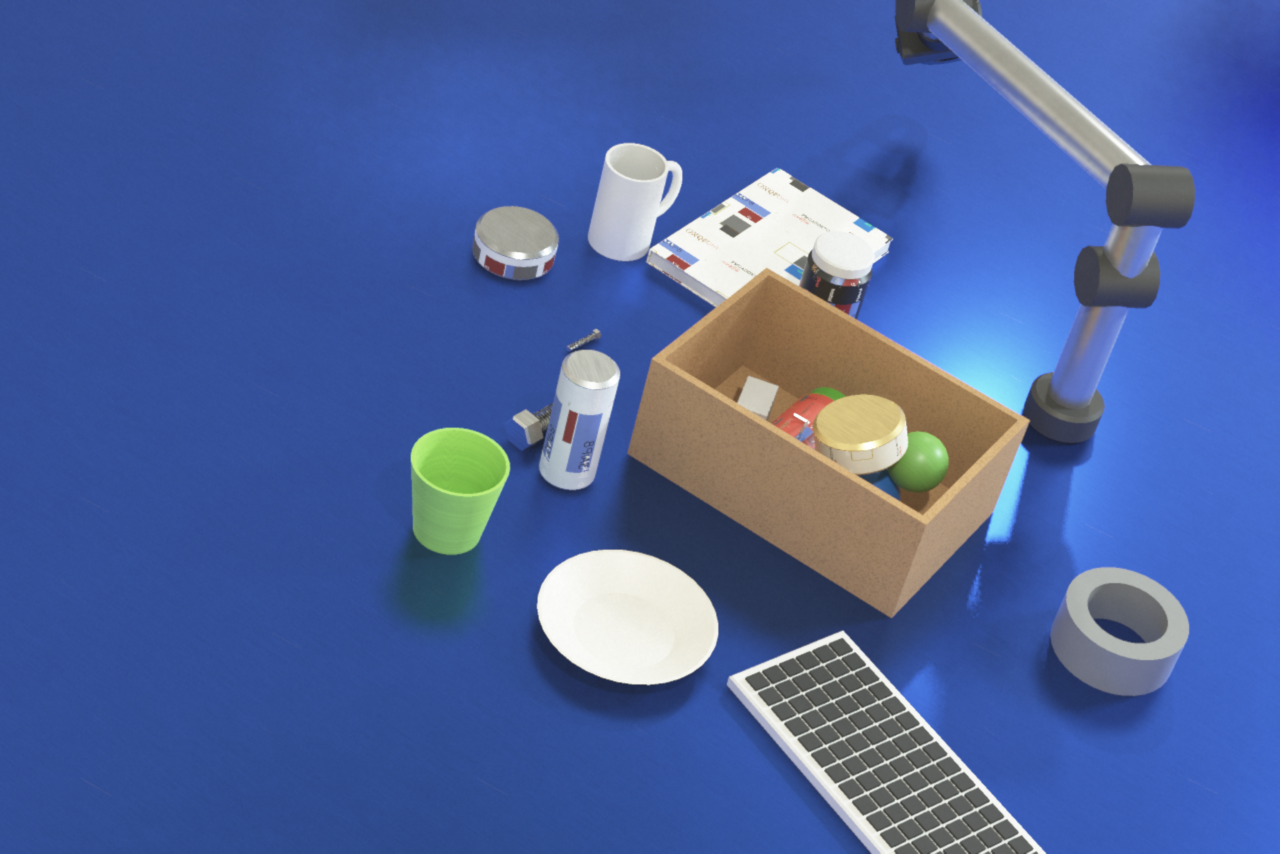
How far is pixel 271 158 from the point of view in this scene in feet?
8.702

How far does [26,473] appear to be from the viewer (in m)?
2.245

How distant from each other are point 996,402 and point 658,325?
37.3 cm

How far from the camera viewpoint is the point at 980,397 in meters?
2.391

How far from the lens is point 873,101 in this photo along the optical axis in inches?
116.34

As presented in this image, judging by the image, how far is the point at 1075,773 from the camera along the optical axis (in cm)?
222.1

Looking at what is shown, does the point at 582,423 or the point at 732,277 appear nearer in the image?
the point at 582,423

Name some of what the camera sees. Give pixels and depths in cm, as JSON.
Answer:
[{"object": "bolt", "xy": [584, 340], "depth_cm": 252.0}]

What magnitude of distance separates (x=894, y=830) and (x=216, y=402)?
745mm

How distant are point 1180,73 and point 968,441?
913 millimetres

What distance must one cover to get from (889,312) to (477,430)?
1.655ft

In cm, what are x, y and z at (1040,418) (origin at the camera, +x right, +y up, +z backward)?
(40.1, 0.9, -254.7)

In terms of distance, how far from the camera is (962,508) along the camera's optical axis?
2333mm

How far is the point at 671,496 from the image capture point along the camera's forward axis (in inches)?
93.92

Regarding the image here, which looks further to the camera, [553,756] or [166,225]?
[166,225]

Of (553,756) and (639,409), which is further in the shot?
(639,409)

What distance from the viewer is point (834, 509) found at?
90.47 inches

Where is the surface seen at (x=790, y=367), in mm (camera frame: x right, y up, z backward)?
(148, 59, -2510)
